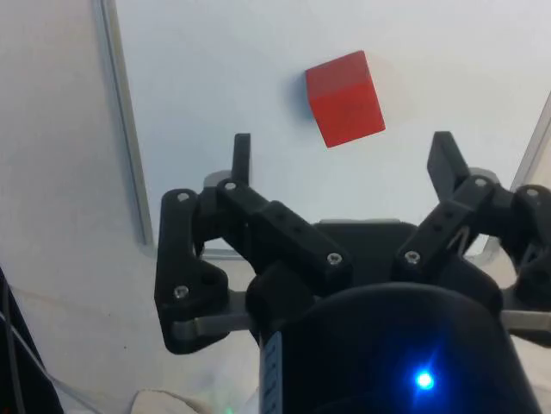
Question: Locate the red cube with one point.
Answer: (344,98)

Question: Please tell me the depth of point (44,37) as seen from the camera. Give it in centimeters.
Answer: 42.2 cm

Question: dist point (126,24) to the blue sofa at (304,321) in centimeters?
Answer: no blue sofa visible

